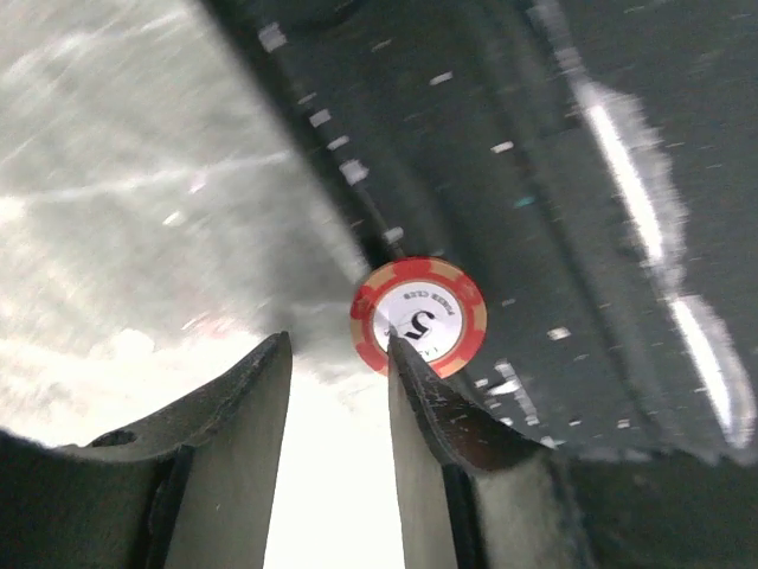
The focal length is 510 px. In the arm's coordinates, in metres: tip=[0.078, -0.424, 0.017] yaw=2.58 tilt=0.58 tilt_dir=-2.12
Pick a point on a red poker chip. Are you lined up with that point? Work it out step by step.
Red poker chip: at (417, 296)
Where the gripper would land: (338, 340)
Error right in the picture: about 0.023 m
Error up in the picture: about 0.016 m
Picture right, in the arm's axes = (cos(yaw), sin(yaw)) = (cos(2.58), sin(2.58)) = (-0.846, 0.533)
Picture up, in the arm's axes = (-sin(yaw), cos(yaw)) = (-0.533, -0.846)
Move = error right * picture right + error up * picture up = 0.023 * (-0.846, 0.533) + 0.016 * (-0.533, -0.846) = (-0.028, -0.001) m
New position = tip + move = (0.078, -0.424) + (-0.028, -0.001) = (0.050, -0.425) m
Distance to move = sqrt((-0.028)^2 + (-0.001)^2) = 0.028 m
Lined up (within 0.02 m)? 0.028 >= 0.02, so no
